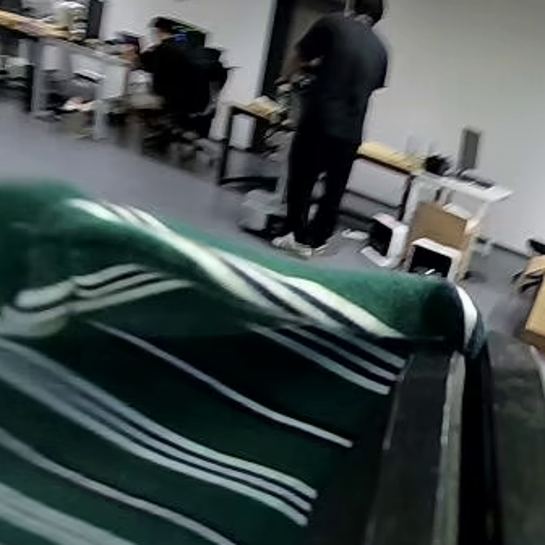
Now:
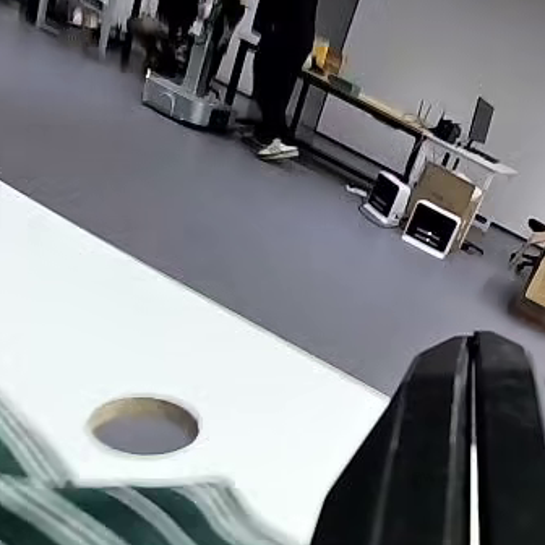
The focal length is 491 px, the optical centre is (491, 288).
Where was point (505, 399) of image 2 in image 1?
on the gripper
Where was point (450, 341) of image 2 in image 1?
on the gripper
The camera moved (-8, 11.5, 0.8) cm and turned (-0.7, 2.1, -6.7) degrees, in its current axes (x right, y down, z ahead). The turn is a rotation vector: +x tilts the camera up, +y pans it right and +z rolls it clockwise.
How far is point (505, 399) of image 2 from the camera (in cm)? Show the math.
Match in image 1: it moves with the camera, so can't triangulate
Estimated depth ≈ 7.0 cm
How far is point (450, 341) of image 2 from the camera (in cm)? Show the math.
Match in image 1: it moves with the camera, so can't triangulate
Estimated depth ≈ 8.8 cm
